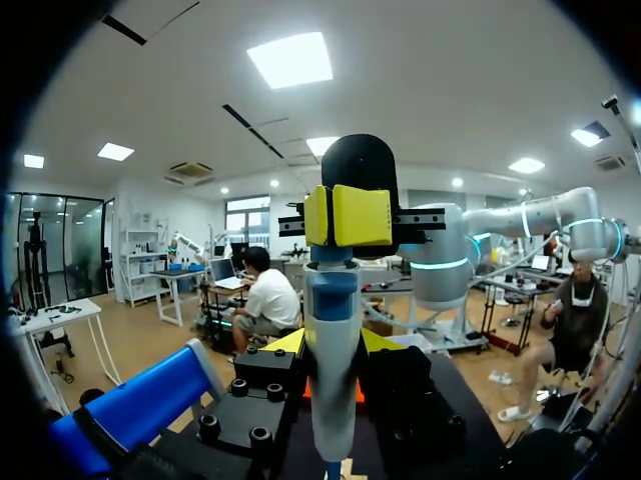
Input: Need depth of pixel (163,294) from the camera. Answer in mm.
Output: 3720 millimetres
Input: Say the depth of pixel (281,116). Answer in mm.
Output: 2088 millimetres
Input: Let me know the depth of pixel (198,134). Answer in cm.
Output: 209.2 centimetres
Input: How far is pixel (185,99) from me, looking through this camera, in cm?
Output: 134.3 centimetres
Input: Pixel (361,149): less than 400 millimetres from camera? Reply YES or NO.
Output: YES
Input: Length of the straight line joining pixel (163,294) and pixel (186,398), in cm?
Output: 518.3 centimetres
